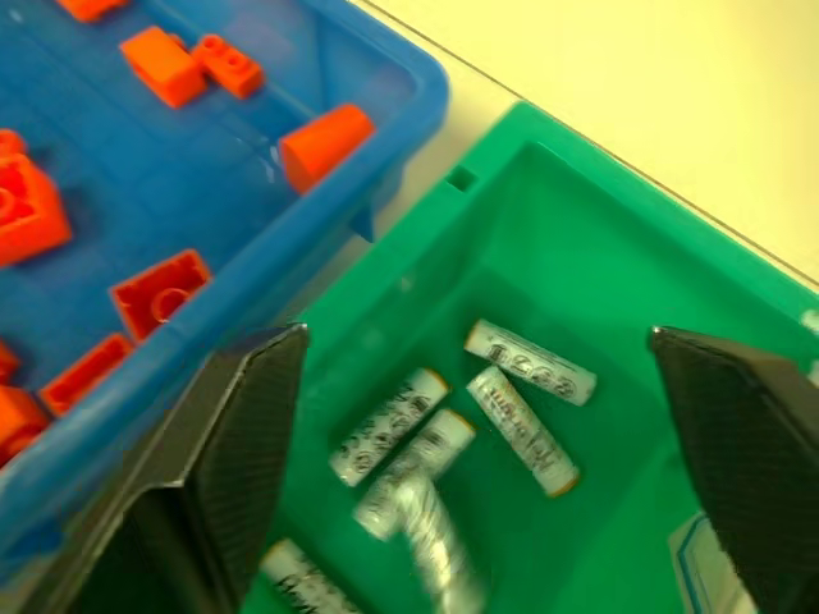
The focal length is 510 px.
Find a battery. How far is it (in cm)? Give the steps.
Pixel: (490, 342)
Endpoints: (470, 332), (591, 393)
Span in pixels = √((591 - 470)² + (393 - 332)²) = 136 px
Physical span ≈ 5.3 cm
Distance = focal length · physical span / span in pixels = 510 · 5.3 / 136 = 19.9 cm
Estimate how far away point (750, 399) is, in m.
0.070
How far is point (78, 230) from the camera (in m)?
0.220
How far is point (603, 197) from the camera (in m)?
0.153
